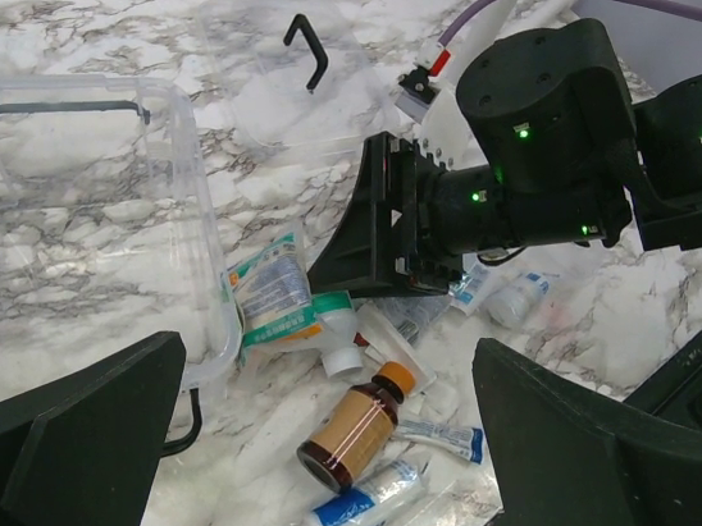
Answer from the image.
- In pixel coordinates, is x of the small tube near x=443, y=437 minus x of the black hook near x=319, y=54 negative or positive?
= positive
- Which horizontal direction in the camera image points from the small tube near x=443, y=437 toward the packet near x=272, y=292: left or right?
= left
